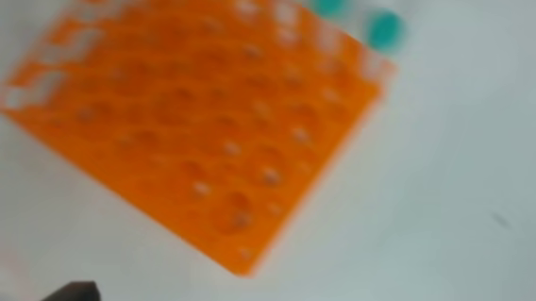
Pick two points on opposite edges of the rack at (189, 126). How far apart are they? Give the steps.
Real span ≈ 19.1 cm
Opposite edges: (73, 3), (318, 173)
Span in pixels = √((318 − 73)² + (173 − 3)²) = 298 px
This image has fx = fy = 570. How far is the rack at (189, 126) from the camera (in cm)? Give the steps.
Distance = focal length × real span ÷ span in pixels = 570 × 19.1 ÷ 298 = 36.5 cm
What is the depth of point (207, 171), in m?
0.363
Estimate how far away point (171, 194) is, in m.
0.360
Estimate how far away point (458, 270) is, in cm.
40.6
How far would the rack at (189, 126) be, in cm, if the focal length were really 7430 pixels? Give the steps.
Distance = focal length × real span ÷ span in pixels = 7430 × 19.1 ÷ 298 = 476.2 cm
